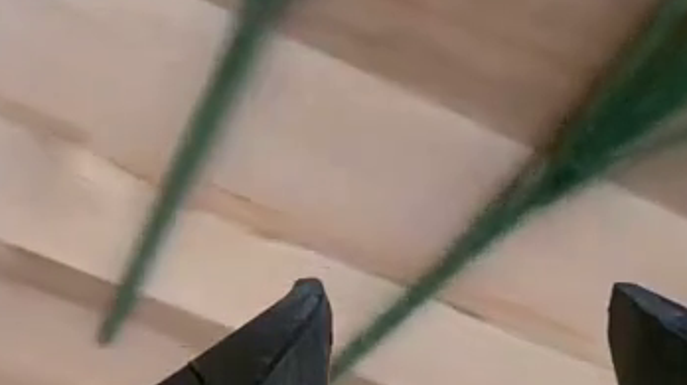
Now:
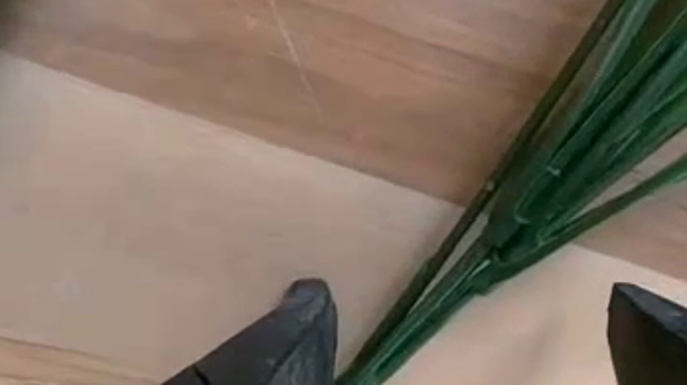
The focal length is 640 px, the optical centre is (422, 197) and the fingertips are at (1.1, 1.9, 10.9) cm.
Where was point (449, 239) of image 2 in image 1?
[523, 170]
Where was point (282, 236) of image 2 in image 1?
[425, 156]
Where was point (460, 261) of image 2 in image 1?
[530, 187]
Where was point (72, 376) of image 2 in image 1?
[292, 231]
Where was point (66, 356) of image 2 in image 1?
[290, 219]
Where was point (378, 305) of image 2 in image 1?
[474, 208]
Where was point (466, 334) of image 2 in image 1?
[537, 239]
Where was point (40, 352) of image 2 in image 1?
[276, 213]
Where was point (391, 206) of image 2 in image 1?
[491, 145]
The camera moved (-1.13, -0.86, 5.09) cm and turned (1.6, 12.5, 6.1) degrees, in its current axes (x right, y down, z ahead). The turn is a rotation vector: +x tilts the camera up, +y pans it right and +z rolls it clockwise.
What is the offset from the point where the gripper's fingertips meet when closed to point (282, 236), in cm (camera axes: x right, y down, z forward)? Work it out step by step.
Same point in image 1: (425, 156)
Lens distortion: small
Without the rotation = (425, 156) rotated by (-1.6, -12.5, -6.1) degrees = (280, 181)
Shift in y = 181 − 236 = -55 px
Pixels from centre = 181 − 197 = -16 px
Depth = (focal length × move down − pixels from centre × move ahead) / shift = (640 × (-0.86) − (-16) × 5.09) / (-55) = (-550.4 − (-81.44)) / (-55) = -468.96 / (-55) = 8.5 cm
Right of the camera = (x − centre x) × depth / focal length = (282 − 422) × 8.5 / 640 = -1.9 cm
Down from the camera = (y − centre y) × depth / focal length = (236 − 197) × 8.5 / 640 = 0.5 cm
Offset = (right, down, depth) − fingertips = (-1.9, 0.5, 8.5) − (1.1, 1.9, 10.9) = (-3.0, -1.4, -2.4) cm
Between the fingers? no
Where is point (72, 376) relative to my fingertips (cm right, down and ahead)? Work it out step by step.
Same point in image 1: (292, 231)
Lens distortion: small
Without the rotation = (292, 231) rotated by (-1.6, -12.5, -6.1) degrees = (143, 275)
Shift in y = 275 − 376 = -101 px
Pixels from centre = 275 − 197 = 78 px
Depth = (focal length × move down − pixels from centre × move ahead) / shift = (640 × (-0.86) − 78 × 5.09) / (-101) = (-550.4 − 397.02) / (-101) = -947.42 / (-101) = 9.4 cm
Right of the camera = (x − centre x) × depth / focal length = (72 − 422) × 9.4 / 640 = -5.1 cm
Down from the camera = (y − centre y) × depth / focal length = (376 − 197) × 9.4 / 640 = 2.6 cm
Offset = (right, down, depth) − fingertips = (-5.1, 2.6, 9.4) − (1.1, 1.9, 10.9) = (-6.2, 0.7, -1.5) cm
Between the fingers? no
